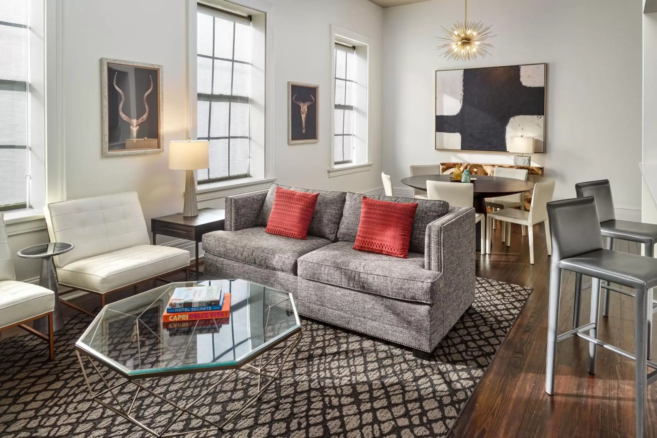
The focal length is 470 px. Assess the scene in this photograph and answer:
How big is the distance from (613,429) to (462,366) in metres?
0.77

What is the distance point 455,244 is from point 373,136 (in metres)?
4.94

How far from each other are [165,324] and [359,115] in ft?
19.1

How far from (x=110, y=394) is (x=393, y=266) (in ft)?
5.59

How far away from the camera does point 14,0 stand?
3264 mm

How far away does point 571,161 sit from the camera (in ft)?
20.9

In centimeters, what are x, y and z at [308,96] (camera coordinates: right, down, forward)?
(-26, -156, 601)

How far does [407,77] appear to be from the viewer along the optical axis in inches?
296

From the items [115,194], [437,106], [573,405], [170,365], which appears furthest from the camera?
[437,106]

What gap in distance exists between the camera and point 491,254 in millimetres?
5031

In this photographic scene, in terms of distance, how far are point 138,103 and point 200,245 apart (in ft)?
5.02

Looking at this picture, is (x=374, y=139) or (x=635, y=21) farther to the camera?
(x=374, y=139)

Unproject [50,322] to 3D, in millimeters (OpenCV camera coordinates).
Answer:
(-1578, 588, 2666)

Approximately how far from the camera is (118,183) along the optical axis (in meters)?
3.92

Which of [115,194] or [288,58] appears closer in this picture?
[115,194]

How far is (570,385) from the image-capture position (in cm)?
240

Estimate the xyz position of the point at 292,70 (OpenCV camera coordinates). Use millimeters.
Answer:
(-435, -1806, 5711)

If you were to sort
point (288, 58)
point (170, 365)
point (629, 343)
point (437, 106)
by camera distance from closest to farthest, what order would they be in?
point (170, 365), point (629, 343), point (288, 58), point (437, 106)

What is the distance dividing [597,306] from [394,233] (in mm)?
1268

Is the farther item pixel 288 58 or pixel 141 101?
pixel 288 58

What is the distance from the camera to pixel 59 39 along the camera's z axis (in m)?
3.35

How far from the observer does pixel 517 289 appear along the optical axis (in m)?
3.88

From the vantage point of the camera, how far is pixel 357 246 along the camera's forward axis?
3.35 m
